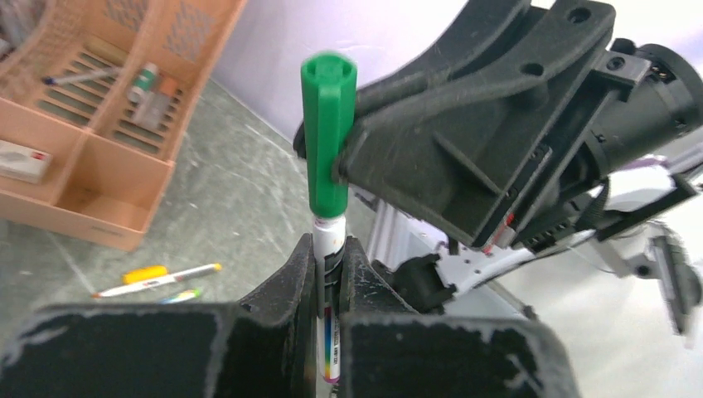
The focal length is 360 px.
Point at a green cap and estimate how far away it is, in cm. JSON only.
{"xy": [328, 70], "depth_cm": 7.7}
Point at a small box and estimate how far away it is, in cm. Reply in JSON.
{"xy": [25, 162], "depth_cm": 33.9}
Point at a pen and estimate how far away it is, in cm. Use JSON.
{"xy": [210, 269], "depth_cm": 43.8}
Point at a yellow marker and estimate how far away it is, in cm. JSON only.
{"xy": [154, 271], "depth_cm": 39.0}
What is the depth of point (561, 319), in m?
1.095
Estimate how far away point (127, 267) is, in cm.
38.4
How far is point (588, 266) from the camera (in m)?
0.976
